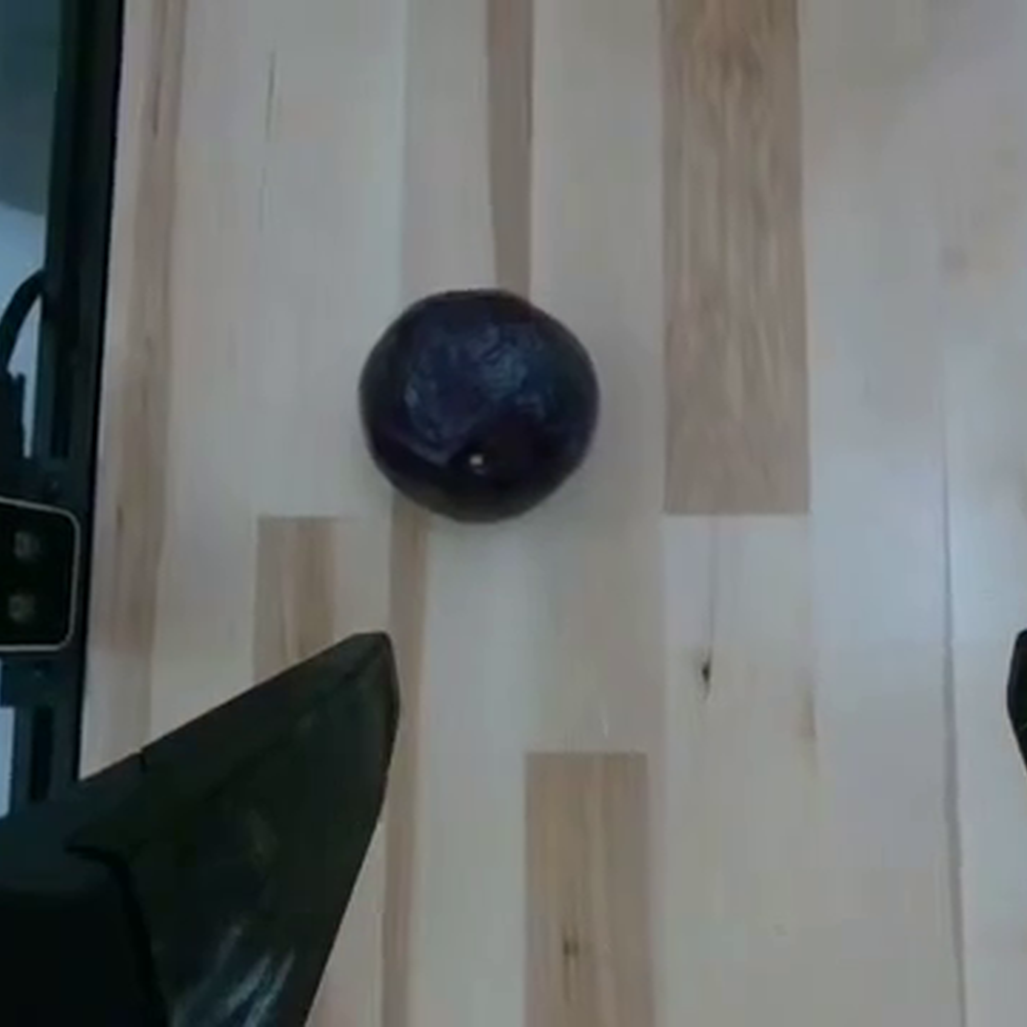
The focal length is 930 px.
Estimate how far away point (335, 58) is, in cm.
31.5
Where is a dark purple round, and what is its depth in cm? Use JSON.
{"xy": [480, 406], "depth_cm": 24.6}
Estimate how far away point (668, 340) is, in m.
0.302
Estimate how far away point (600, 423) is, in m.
0.299
